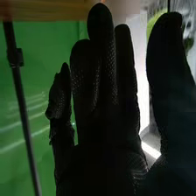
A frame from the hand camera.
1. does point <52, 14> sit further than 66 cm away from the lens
Nope.
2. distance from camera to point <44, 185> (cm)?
110.3
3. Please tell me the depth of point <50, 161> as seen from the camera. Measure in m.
1.139
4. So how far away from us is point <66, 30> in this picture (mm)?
1168
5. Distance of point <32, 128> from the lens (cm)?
102.6
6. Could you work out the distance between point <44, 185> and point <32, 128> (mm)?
387
